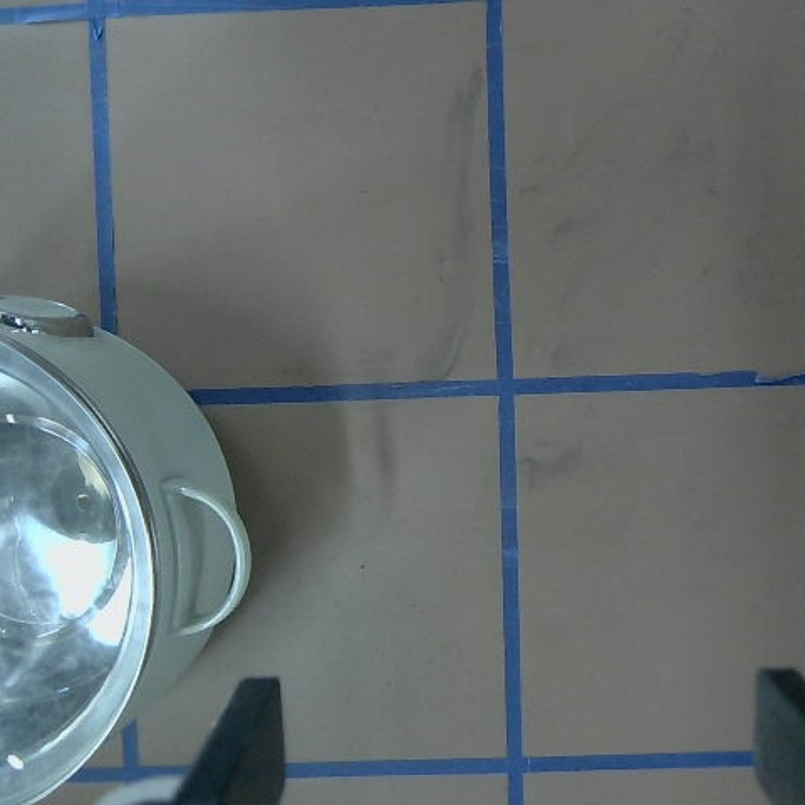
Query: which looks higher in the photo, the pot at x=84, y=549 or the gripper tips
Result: the pot at x=84, y=549
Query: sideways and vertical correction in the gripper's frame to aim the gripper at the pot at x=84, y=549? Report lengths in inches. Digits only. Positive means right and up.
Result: (-8.5, -1.8)
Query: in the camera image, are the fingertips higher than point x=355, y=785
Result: yes
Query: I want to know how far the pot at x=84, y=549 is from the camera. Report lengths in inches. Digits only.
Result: 16.7
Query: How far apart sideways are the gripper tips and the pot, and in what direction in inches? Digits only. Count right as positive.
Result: -8.5
